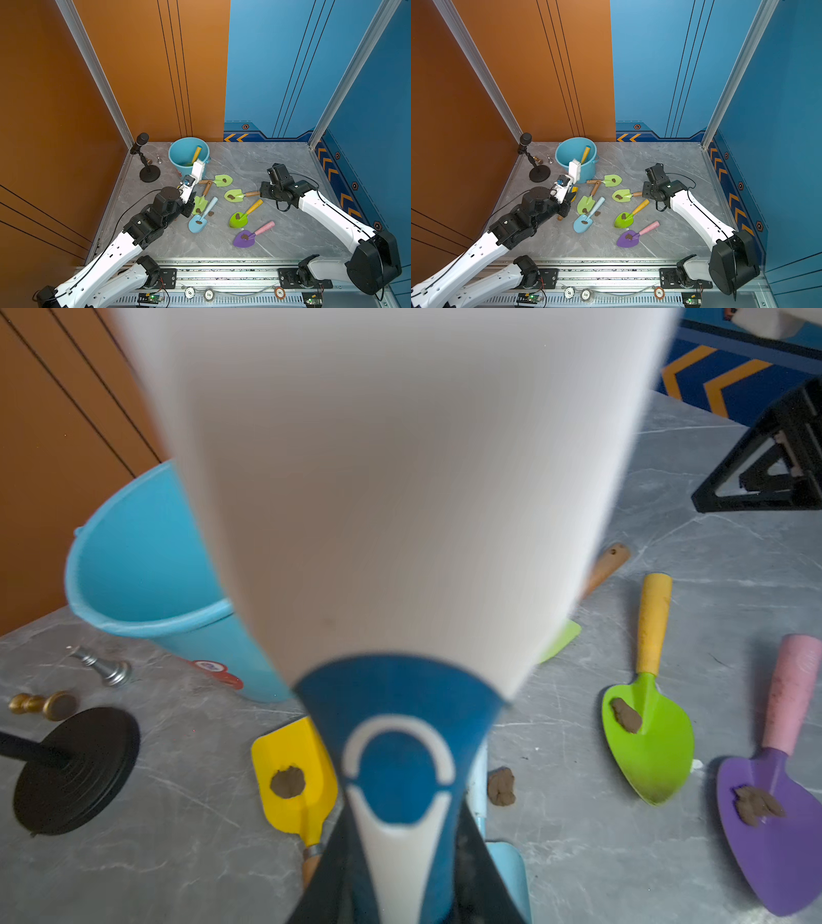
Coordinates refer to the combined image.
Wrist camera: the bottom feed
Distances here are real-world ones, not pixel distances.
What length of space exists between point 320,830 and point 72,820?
0.24 m

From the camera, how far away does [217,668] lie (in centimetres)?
28.1

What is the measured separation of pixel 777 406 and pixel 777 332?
0.06 metres

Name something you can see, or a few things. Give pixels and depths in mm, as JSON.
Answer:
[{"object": "light-blue bucket", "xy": [138, 576], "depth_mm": 305}]

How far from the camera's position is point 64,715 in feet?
1.26

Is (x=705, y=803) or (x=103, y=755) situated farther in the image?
(x=103, y=755)

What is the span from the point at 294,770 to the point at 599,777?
27.0cm

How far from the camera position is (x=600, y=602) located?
0.39 metres

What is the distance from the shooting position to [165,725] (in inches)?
14.71

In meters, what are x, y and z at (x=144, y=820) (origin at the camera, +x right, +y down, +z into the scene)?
(-0.250, 0.180, 0.323)

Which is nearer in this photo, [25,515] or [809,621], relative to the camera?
[809,621]

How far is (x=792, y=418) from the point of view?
0.641 feet

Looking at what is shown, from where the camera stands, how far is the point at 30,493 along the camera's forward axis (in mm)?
409

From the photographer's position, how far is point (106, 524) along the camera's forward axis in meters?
0.29

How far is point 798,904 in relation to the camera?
234 millimetres

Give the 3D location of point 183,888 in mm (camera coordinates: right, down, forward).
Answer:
(-192, 215, 291)

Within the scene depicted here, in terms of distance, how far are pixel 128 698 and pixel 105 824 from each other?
126 millimetres

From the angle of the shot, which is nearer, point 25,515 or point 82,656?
point 82,656
